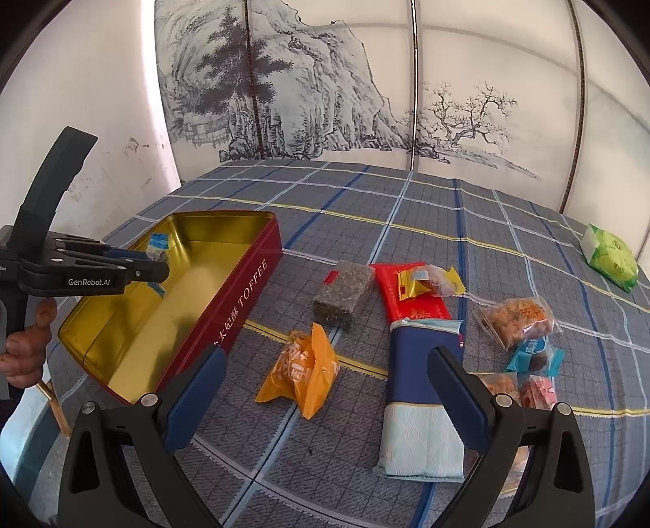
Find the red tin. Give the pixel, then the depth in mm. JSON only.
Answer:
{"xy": [243, 292], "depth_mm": 208}

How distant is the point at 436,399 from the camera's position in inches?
5.30

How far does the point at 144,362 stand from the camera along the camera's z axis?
17.7cm

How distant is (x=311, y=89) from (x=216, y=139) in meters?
0.418

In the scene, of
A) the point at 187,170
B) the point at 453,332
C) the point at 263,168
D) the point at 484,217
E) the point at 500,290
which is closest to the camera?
the point at 453,332

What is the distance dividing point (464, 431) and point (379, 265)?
0.659ft

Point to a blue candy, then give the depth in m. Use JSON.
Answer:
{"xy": [532, 357], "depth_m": 0.135}

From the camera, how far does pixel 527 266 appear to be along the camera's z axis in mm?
257

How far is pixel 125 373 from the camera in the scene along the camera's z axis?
16.4 centimetres

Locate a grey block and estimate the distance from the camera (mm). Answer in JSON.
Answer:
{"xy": [343, 296], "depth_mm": 200}

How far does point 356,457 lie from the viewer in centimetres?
12.5

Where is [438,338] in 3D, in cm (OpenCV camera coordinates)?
(8.3, 4.6, 16.7)

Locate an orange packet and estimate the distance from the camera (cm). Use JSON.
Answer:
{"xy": [300, 373], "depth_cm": 13.8}

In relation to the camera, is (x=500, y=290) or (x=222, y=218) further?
(x=222, y=218)

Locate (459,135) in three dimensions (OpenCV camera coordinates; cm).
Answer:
(36.1, -37.9, 52.7)

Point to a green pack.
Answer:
(609, 252)

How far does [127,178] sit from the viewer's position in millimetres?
765

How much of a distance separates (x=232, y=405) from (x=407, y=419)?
0.121 metres

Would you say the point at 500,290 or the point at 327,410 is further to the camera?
the point at 500,290

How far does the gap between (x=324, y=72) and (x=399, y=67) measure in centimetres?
21.1

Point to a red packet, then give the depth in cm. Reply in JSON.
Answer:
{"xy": [410, 308], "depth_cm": 20.3}

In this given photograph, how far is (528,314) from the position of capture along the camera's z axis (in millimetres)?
174

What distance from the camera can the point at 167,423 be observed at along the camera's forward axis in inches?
2.12
